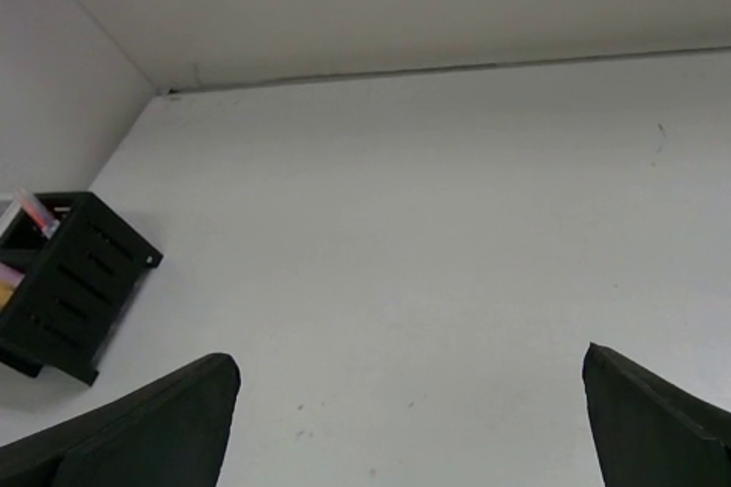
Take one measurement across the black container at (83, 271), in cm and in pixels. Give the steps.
Real size ≈ 22.5 cm
Opposite edges: (9, 364), (100, 200)
Size in pixels = √((100 − 9)² + (364 − 200)²) = 188 px
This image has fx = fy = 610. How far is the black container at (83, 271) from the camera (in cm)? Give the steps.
Distance = focal length × real size / size in pixels = 610 × 22.5 / 188 = 73.0 cm
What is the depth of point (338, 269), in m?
0.68
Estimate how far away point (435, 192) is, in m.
0.70
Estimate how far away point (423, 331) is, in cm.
60.0
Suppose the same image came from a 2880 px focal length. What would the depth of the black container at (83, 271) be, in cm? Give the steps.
Distance = focal length × real size / size in pixels = 2880 × 22.5 / 188 = 344.7 cm
